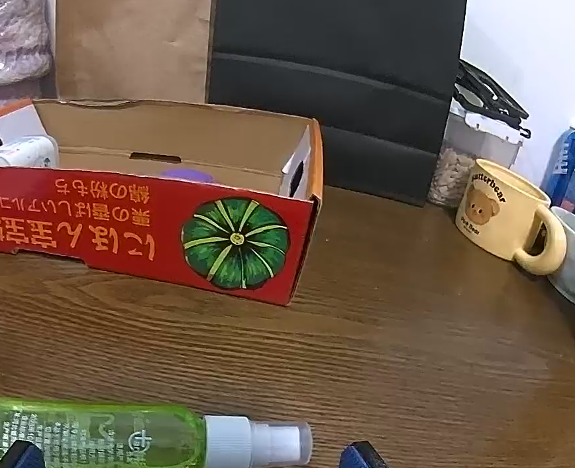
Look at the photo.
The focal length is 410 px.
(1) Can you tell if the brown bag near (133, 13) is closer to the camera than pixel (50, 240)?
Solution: Nope.
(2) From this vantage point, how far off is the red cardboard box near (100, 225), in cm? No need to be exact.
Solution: 22 centimetres.
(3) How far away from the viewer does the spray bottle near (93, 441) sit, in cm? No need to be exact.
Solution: 11 centimetres.
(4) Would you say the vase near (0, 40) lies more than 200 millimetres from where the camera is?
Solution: Yep.
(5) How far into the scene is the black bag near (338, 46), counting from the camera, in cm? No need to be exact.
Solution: 38 centimetres.
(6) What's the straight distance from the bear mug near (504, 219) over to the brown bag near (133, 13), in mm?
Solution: 444 millimetres.
